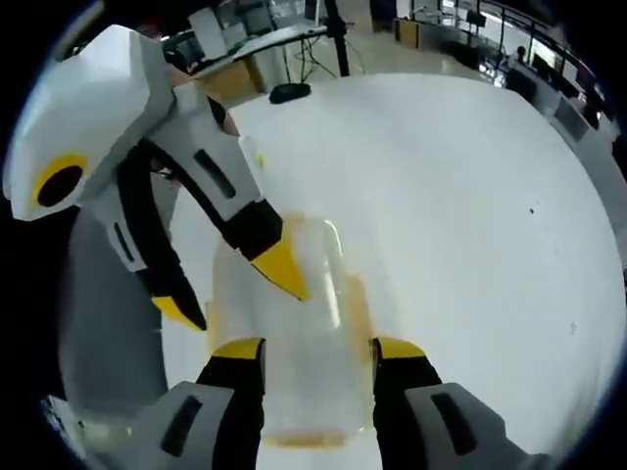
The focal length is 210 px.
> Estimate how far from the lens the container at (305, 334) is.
I'd estimate 19.5 centimetres.
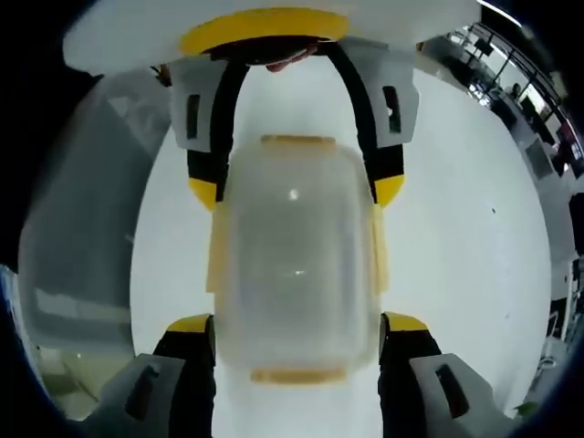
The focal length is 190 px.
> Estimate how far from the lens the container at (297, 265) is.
I'd estimate 16.7 centimetres.
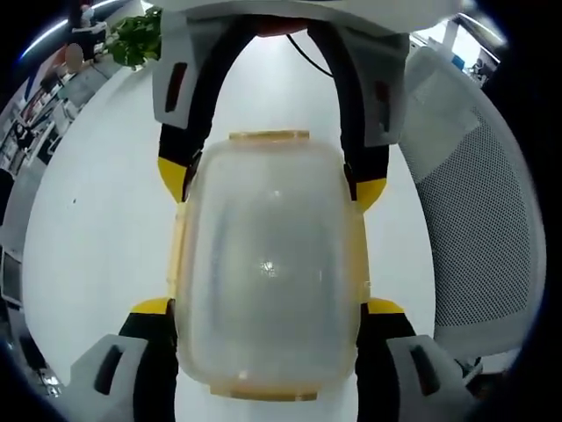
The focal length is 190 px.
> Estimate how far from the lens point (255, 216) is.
I'd estimate 15.7 centimetres.
